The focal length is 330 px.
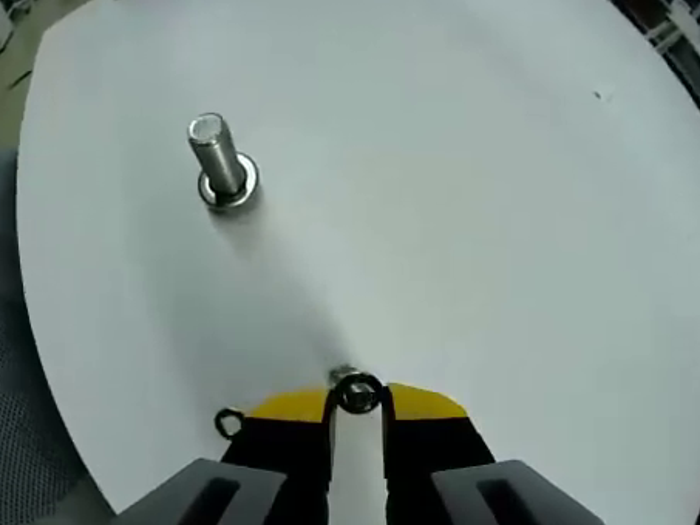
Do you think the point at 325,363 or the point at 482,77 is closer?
the point at 325,363

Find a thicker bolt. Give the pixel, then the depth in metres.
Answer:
(221, 165), 0.144 metres

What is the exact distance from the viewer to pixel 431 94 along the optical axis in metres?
0.227

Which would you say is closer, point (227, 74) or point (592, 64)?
point (227, 74)

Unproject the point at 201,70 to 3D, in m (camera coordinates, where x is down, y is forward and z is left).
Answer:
(-0.153, 0.210, 0.120)

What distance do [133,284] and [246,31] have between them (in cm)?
23.0

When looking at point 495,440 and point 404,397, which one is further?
point 495,440

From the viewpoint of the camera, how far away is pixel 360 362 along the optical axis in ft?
0.571

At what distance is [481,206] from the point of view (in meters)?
0.207

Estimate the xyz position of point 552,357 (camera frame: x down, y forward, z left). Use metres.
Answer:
(0.067, 0.188, -0.139)

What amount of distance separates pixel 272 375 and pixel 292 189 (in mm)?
110

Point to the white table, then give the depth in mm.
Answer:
[445,152], 214 mm

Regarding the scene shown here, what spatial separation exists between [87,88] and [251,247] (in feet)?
0.787

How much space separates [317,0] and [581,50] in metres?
0.370

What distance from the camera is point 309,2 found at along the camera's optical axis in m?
0.246

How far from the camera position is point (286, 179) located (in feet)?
0.638

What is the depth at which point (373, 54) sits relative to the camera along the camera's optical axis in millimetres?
232

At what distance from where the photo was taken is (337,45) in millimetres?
231

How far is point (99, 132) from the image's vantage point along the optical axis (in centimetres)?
18.8

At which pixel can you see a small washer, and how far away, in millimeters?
[357, 396], 120 millimeters
